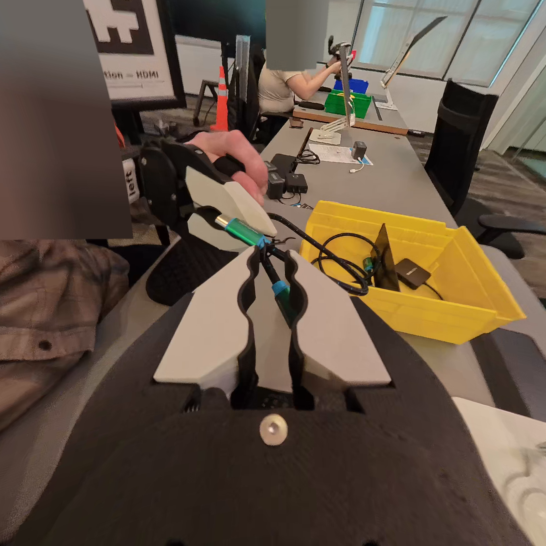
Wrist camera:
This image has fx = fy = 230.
Prompt: Can you see whether the point at column 496, row 295 or the point at column 301, row 182 is farther from the camera? Reply in plain English.
Response: The point at column 301, row 182 lies farther out.

Prompt: Which is further off, the point at column 472, row 213 or the point at column 206, row 213? Reply in plain English.
Response: The point at column 472, row 213, I'd say.

Prompt: Determine the distance from the point at column 301, row 182 to the point at column 498, row 498. Roughly is fine. Reply in plain English.
Response: Roughly 0.84 m in a straight line.

Prompt: If I'm looking through this camera, how far away is the point at column 356, row 219? Roughly is fine. Reply in plain English.
Response: 0.46 m.

